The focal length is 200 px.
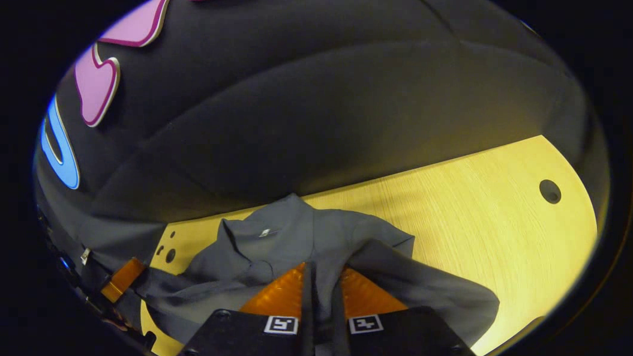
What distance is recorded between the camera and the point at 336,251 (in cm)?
23.0

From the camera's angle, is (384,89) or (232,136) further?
(232,136)

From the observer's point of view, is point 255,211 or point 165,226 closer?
point 255,211

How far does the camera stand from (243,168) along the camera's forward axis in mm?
235

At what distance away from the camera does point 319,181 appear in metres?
0.286

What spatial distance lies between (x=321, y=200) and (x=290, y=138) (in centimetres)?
15.4

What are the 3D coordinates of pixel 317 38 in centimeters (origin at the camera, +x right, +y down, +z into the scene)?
(0.1, -11.3, 10.2)

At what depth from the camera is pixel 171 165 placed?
0.663 feet

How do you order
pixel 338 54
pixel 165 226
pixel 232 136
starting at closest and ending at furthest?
pixel 338 54, pixel 232 136, pixel 165 226

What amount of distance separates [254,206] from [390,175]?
0.258m

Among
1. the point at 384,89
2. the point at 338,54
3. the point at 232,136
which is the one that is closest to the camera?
the point at 338,54

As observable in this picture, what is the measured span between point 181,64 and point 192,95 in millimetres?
36

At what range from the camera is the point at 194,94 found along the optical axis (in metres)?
0.125

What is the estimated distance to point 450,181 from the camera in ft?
0.790

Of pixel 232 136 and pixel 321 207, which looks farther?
pixel 321 207

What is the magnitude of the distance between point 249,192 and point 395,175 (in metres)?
0.239

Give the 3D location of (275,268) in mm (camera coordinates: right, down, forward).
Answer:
(-60, 150, 247)

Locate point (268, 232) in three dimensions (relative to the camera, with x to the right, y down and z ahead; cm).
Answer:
(-8.0, 10.3, 30.1)

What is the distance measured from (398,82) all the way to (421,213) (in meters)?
0.188

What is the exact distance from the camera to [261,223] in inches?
12.54

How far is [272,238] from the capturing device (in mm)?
287

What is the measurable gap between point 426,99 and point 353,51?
0.094 metres

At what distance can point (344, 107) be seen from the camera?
0.539 feet
